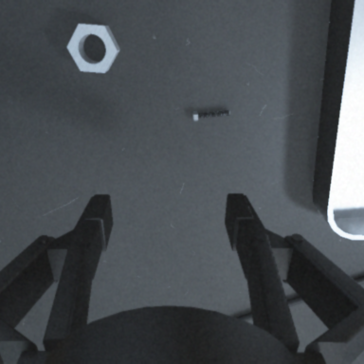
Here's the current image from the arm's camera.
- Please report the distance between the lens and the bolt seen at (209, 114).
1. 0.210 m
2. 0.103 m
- 1
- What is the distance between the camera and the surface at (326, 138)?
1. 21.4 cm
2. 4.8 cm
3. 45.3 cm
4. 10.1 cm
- 1
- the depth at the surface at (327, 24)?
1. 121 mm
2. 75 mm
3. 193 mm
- 3
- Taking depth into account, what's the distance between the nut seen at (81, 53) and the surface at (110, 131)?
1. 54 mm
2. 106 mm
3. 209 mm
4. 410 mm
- 1
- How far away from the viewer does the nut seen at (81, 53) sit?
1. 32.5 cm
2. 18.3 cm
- 2
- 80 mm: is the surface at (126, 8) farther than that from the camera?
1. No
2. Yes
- 2
